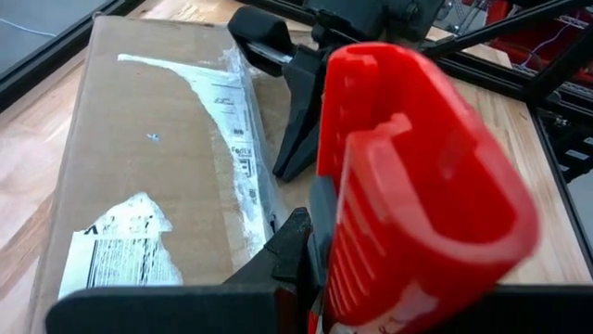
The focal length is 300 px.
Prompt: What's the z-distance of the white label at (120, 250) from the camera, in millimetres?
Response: 158 mm

